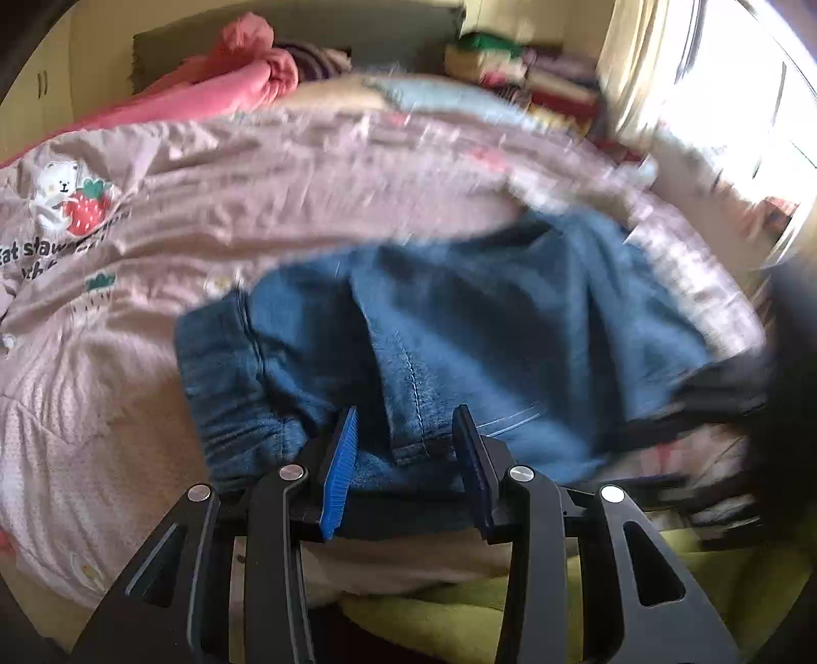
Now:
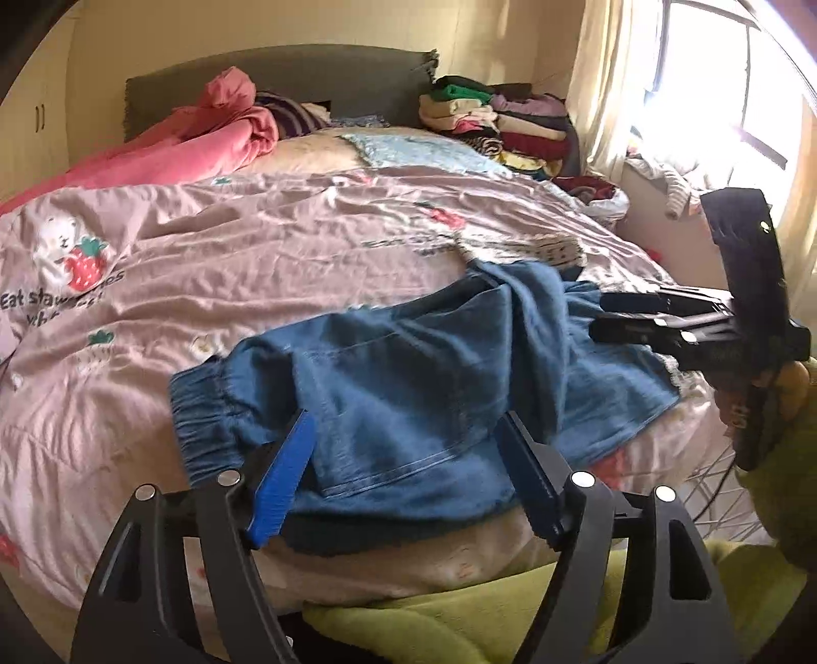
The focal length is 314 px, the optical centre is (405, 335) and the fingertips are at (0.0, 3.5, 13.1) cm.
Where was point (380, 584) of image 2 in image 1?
[435, 569]
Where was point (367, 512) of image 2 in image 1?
[436, 482]
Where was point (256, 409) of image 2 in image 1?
[291, 348]
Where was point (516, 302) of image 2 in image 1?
[584, 250]
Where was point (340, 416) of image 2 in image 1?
[419, 351]
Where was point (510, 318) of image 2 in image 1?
[581, 266]
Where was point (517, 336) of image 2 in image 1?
[588, 287]
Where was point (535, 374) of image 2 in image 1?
[608, 330]
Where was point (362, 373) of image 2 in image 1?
[426, 312]
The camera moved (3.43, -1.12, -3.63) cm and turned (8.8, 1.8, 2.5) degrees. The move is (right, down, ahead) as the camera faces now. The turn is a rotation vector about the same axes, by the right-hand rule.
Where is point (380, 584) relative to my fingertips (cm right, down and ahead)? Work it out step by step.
In image 1: (435, 569)
Lens distortion: too large to triangulate
Estimated depth: about 14.6 cm
Right of the camera: about -1.5 cm
Down from the camera: about 15.1 cm
Offset = (right, down, depth) - fingertips = (-1.5, 15.1, 14.6) - (0.0, 3.5, 13.1) = (-1.5, 11.6, 1.5) cm
Between the fingers? no
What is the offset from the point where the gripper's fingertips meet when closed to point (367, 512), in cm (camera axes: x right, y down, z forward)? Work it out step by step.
In image 1: (436, 482)
Lens distortion: too large to triangulate
Estimated depth: about 14.3 cm
Right of the camera: about -2.0 cm
Down from the camera: about 9.1 cm
Offset = (right, down, depth) - fingertips = (-2.0, 9.1, 14.3) - (0.0, 3.5, 13.1) = (-2.0, 5.6, 1.2) cm
Between the fingers? no
